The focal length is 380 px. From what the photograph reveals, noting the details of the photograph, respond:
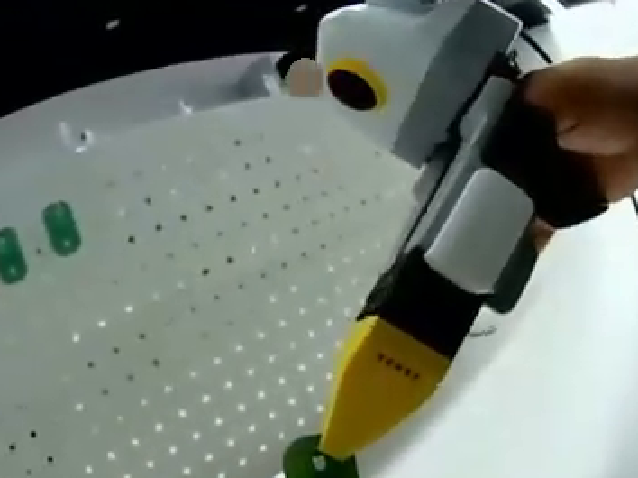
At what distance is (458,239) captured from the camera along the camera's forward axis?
8.7 centimetres

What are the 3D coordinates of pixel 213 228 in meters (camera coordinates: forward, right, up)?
(0.340, -0.095, 0.012)

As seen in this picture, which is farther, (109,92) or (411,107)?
(109,92)

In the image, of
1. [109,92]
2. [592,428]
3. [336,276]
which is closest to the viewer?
[592,428]

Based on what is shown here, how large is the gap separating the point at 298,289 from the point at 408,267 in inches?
11.87

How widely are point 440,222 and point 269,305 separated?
290 mm

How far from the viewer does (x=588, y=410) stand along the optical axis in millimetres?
268

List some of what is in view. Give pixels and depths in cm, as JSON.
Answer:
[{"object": "white pegboard", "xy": [150, 336], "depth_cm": 29.3}, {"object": "green hook assembly", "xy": [314, 462], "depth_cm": 10.8}]

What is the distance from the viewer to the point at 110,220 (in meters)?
0.286

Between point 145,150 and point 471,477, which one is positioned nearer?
point 471,477

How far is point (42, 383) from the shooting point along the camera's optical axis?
0.758 feet

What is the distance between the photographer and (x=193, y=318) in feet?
1.042

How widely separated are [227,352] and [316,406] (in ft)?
0.394

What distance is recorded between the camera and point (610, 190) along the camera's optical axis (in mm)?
137

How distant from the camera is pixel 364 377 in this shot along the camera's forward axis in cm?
8.7

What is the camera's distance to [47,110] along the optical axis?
2257 millimetres

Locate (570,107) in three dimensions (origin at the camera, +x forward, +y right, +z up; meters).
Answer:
(0.110, 0.088, 0.051)

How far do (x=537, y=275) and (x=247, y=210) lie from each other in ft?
1.793
